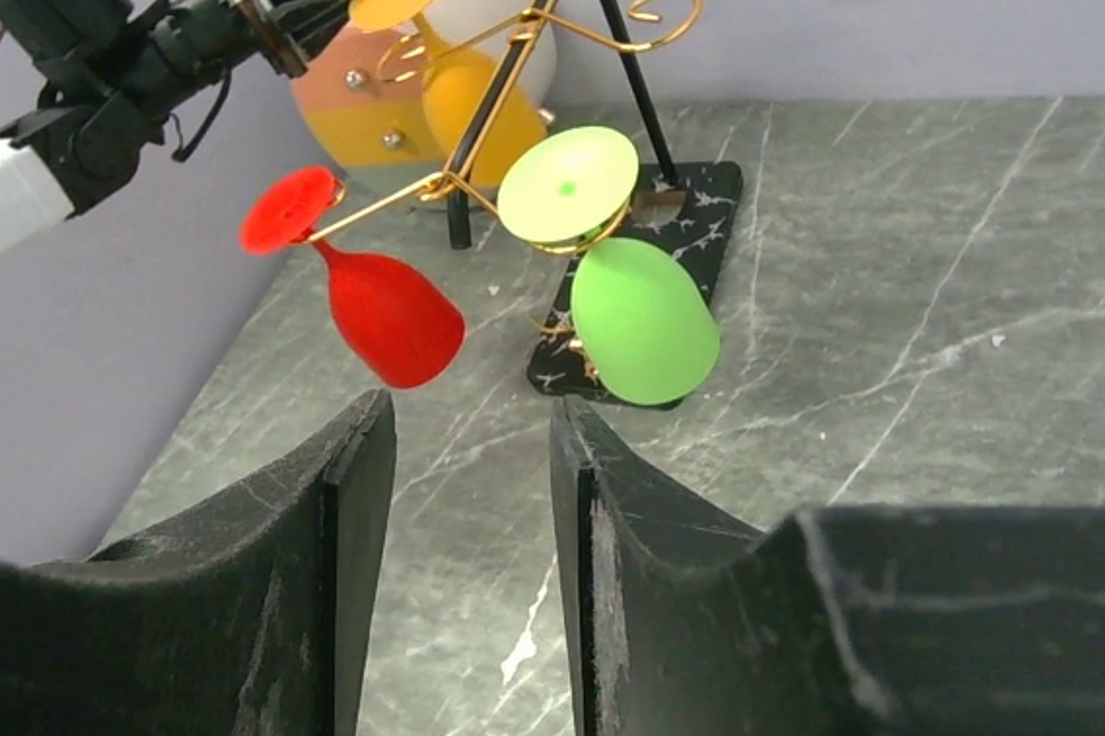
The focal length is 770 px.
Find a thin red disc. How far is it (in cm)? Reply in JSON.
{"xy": [298, 199], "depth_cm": 49.8}
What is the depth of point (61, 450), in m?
0.801
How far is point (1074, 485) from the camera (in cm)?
47.3
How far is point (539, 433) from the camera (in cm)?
66.2
